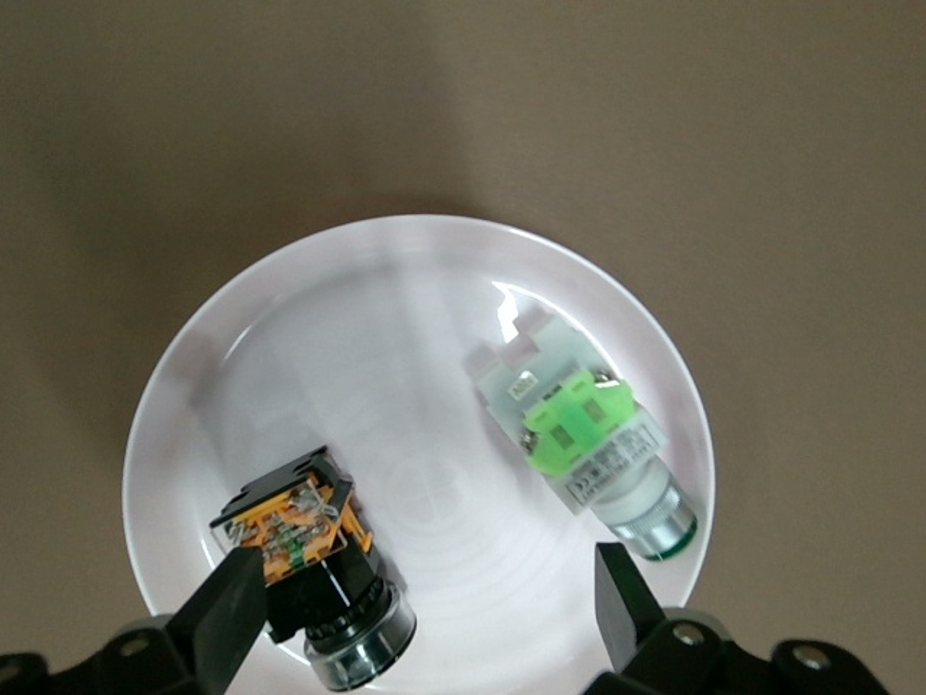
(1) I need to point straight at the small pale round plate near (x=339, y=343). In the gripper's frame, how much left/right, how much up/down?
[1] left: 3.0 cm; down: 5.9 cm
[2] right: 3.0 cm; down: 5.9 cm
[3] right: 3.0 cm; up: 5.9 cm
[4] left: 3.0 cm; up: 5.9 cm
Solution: 4
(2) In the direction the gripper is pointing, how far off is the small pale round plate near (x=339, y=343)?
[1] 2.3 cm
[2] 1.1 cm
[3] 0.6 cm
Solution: 1
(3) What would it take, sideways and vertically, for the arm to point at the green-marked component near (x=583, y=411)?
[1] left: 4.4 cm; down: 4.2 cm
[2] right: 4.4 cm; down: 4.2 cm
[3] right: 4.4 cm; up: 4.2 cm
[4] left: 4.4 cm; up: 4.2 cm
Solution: 3
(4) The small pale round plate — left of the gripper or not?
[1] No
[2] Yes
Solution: 2
